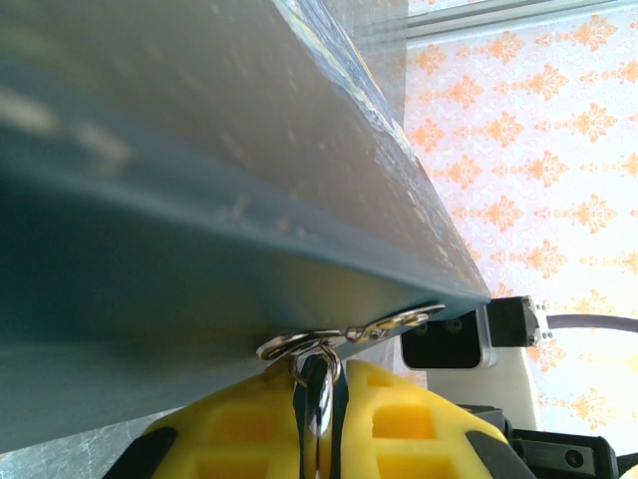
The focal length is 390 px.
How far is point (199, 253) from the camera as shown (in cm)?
4.4

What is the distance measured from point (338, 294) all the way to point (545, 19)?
0.767m

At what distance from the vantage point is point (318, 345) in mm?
85

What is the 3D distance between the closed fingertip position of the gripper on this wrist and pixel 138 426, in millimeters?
118

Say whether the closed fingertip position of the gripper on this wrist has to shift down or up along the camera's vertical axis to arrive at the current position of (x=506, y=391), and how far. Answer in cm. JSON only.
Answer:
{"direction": "down", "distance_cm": 3.7}

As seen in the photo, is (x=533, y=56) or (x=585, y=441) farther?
(x=533, y=56)

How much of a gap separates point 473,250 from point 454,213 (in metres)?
0.071

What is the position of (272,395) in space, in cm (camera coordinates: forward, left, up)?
(7.5, 0.8, -3.0)

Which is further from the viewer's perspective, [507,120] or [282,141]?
[507,120]

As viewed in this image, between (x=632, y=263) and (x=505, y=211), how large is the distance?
0.185 meters

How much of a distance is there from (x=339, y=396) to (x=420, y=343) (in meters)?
0.134

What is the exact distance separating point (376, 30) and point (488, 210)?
0.338 meters

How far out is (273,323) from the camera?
0.240ft

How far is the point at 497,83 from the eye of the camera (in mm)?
658

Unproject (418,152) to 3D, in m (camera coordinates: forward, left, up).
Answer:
(0.700, -0.186, 0.158)

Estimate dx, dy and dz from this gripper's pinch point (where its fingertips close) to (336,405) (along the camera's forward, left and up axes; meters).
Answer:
(-0.023, -0.003, 0.005)

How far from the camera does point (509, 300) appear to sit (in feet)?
0.601

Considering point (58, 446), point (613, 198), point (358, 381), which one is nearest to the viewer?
point (358, 381)

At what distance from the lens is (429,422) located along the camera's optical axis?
67mm

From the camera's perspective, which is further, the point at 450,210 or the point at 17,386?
the point at 450,210

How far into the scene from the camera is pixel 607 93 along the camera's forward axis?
1.944 ft

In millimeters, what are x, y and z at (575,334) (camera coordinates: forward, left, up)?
(578, -389, -140)

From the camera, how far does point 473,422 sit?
65 millimetres

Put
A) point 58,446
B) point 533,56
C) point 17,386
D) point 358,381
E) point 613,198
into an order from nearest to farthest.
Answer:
point 17,386, point 358,381, point 58,446, point 613,198, point 533,56

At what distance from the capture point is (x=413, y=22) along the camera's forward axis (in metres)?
0.695

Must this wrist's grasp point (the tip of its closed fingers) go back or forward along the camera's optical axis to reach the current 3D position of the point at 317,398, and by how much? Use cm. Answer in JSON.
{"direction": "back", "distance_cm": 2.5}
